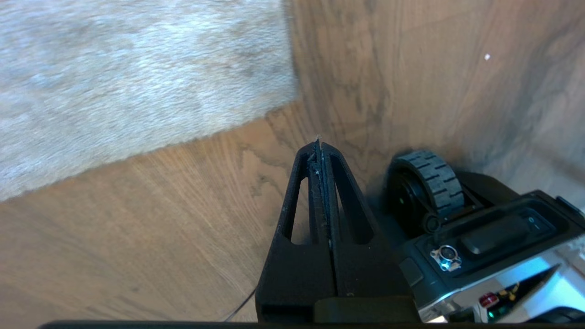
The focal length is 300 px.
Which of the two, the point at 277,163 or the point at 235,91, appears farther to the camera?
the point at 277,163

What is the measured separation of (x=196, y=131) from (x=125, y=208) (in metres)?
0.17

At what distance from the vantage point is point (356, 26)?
354 millimetres

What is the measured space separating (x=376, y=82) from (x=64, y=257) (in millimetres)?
520

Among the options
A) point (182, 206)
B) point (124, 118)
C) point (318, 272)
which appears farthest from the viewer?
point (182, 206)

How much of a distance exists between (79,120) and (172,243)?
25.8 cm

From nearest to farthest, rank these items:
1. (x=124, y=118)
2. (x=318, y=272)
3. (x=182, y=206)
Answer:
(x=318, y=272)
(x=124, y=118)
(x=182, y=206)

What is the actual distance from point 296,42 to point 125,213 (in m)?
0.33

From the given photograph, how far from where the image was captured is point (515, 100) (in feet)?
1.81

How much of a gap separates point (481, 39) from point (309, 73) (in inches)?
10.47

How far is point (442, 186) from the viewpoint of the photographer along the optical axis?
458 mm

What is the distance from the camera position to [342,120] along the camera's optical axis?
446mm

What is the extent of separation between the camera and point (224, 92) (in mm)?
328

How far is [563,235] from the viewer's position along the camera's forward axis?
380mm

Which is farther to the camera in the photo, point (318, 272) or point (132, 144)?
point (132, 144)

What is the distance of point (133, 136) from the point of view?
1.115 feet

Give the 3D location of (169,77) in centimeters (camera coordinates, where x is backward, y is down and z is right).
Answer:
(-30.5, -9.3, -12.5)

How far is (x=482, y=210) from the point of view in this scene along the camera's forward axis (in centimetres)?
42.2

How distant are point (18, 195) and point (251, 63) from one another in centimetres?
31.2

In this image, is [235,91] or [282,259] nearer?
[282,259]

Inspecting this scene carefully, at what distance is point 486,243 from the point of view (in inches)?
14.93

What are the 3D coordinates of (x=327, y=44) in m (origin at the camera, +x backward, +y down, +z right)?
(-0.357, -0.148, 0.042)

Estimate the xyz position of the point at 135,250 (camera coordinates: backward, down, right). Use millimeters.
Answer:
(-483, 132, -252)
